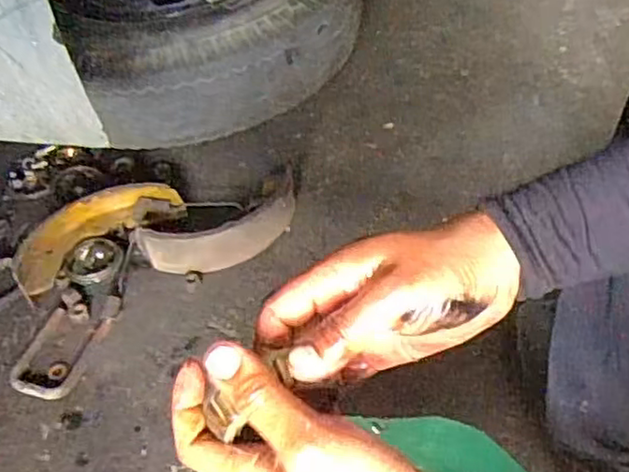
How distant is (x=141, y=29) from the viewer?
1048 millimetres

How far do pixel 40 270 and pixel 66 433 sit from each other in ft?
0.81

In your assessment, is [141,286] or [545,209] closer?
[545,209]

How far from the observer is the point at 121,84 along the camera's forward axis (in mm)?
1032

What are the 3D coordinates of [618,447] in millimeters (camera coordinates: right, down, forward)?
(272, 189, 599)

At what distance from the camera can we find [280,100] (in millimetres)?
1136

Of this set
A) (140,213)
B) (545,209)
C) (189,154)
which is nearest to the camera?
(545,209)

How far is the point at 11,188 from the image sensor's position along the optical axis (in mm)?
1086

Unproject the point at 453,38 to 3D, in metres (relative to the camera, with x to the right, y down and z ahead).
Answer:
(0.282, -0.399, 1.353)

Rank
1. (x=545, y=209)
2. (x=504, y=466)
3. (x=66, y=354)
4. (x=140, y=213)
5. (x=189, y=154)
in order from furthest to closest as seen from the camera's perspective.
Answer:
(x=189, y=154), (x=140, y=213), (x=66, y=354), (x=504, y=466), (x=545, y=209)

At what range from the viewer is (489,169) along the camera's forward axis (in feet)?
3.53

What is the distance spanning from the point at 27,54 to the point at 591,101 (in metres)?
0.96

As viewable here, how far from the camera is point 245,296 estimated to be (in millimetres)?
925

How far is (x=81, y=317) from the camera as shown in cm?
91.0

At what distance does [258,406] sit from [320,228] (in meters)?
0.71

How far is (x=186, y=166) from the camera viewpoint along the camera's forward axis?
1104 millimetres

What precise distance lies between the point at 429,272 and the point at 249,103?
82.6 centimetres

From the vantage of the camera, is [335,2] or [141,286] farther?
[335,2]

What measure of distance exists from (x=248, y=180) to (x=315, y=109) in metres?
0.22

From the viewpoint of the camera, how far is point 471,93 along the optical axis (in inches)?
48.23

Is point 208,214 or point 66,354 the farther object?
point 208,214

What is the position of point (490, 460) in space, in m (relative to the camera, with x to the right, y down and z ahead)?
(0.149, 0.190, 0.566)

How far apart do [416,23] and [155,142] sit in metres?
0.62
